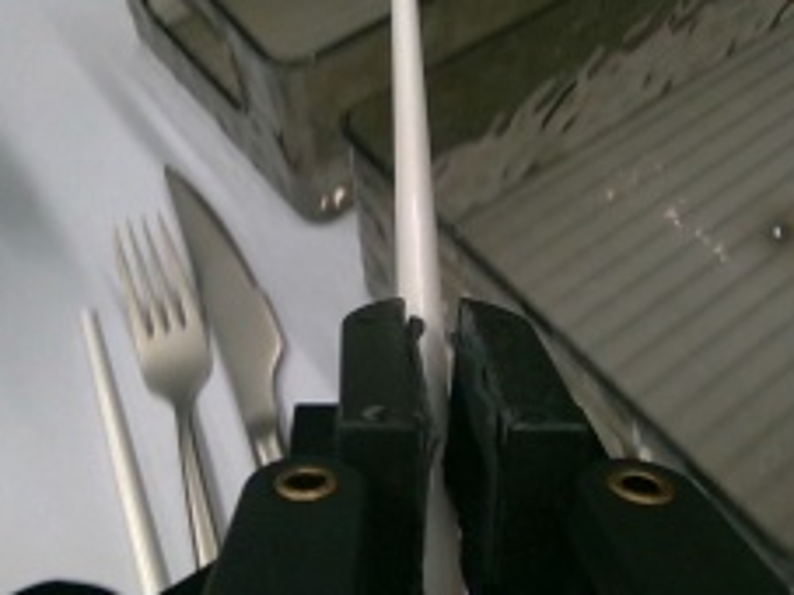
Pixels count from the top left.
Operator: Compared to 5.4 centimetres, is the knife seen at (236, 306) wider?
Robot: No.
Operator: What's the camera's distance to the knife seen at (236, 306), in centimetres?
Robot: 26.5
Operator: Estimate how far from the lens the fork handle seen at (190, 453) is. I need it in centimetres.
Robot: 23.5
